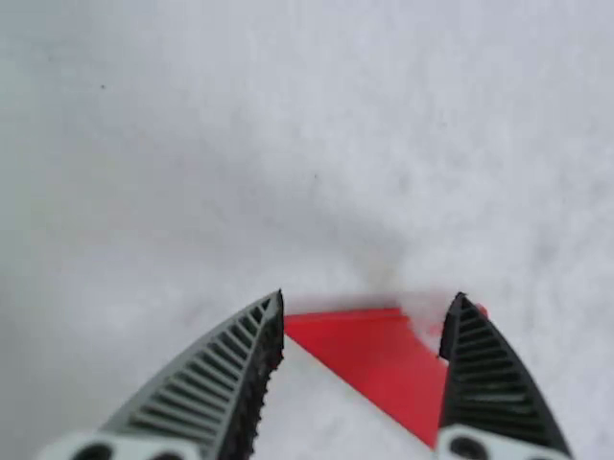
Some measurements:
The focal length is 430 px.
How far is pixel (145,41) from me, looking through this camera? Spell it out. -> thirteen centimetres
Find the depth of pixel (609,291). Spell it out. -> fourteen centimetres
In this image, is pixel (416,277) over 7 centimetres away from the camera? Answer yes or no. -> yes
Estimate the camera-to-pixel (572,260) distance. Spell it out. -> fourteen centimetres
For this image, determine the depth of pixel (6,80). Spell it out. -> thirteen centimetres
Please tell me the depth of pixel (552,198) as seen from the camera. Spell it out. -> thirteen centimetres
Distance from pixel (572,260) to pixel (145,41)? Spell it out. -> fifteen centimetres
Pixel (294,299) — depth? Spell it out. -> fourteen centimetres
